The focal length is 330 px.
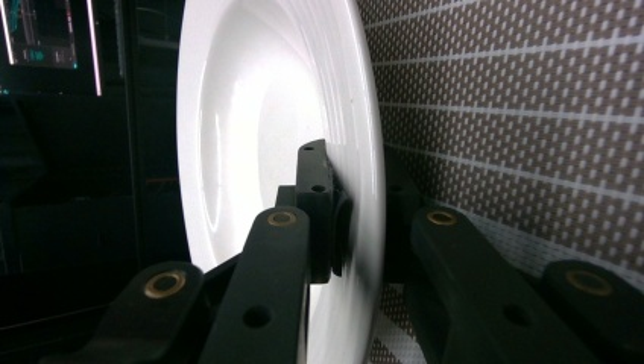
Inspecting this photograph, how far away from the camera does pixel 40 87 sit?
53.70 inches

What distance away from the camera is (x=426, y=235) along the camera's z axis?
0.071 meters

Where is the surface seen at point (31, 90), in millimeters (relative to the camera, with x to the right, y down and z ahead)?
(-1211, -383, 1361)

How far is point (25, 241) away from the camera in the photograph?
4.519 ft

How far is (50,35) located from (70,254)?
0.923 meters

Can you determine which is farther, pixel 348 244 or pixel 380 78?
pixel 380 78

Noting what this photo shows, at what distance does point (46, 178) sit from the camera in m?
1.532

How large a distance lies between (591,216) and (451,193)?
4.4cm

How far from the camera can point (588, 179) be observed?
3.34 inches

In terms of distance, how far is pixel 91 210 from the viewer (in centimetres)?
144.8

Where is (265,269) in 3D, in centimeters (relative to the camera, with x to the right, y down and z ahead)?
(-1.1, 1.6, 6.2)

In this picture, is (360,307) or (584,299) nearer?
(584,299)

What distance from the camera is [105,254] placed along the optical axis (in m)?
1.513

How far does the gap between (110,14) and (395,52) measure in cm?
163.6

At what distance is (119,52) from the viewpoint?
1.395m

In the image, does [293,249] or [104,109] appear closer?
[293,249]

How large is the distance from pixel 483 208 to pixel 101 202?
5.577 feet

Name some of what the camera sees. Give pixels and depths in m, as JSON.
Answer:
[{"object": "plate", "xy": [260, 137], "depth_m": 0.219}, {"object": "placemat", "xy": [518, 114], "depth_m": 0.099}]
